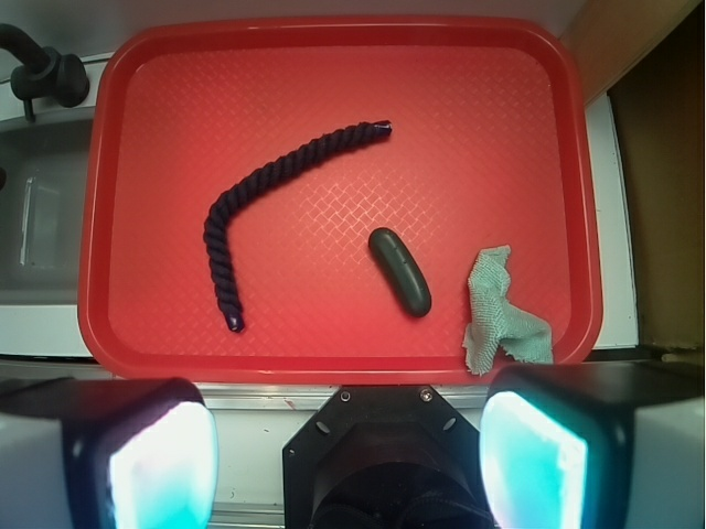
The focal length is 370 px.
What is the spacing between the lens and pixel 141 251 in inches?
11.93

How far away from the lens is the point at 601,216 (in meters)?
0.30

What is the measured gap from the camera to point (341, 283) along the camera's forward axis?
29.6 cm

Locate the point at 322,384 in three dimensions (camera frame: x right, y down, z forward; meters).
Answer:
(-0.010, 0.086, 0.275)

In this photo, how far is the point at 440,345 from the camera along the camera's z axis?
0.29 m

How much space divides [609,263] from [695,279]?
0.06 meters

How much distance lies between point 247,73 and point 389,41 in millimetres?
129

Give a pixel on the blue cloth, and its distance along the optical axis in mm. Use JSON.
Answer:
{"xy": [502, 314], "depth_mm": 255}

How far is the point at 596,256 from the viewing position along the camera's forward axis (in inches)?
10.85

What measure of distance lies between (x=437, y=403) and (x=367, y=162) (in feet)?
0.65

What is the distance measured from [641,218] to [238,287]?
1.114 feet

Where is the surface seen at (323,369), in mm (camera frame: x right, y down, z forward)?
(-9, 76, 276)

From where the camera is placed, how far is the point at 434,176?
302mm

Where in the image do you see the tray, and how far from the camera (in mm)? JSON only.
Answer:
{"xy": [331, 364], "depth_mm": 281}

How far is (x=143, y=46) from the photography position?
0.31 metres

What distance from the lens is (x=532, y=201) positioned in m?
0.30
